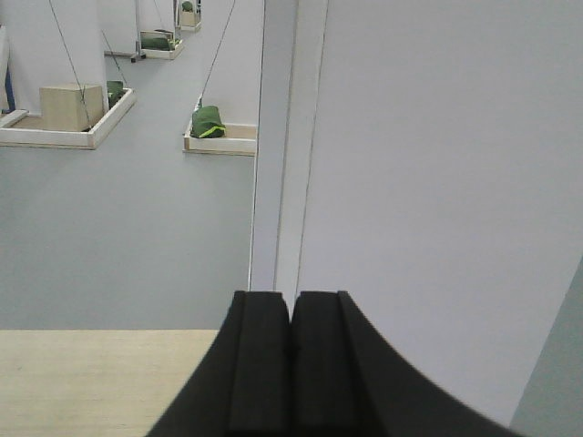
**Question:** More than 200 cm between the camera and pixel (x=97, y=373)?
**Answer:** no

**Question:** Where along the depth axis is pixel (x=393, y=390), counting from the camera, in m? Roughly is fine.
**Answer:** 0.07 m

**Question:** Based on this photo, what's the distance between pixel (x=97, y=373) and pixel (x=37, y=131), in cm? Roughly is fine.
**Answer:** 188 cm

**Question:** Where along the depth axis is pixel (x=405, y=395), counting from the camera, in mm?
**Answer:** 73 mm

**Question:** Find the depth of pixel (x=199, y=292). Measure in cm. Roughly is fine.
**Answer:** 153 cm

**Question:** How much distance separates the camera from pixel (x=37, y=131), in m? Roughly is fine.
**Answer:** 2.57 m

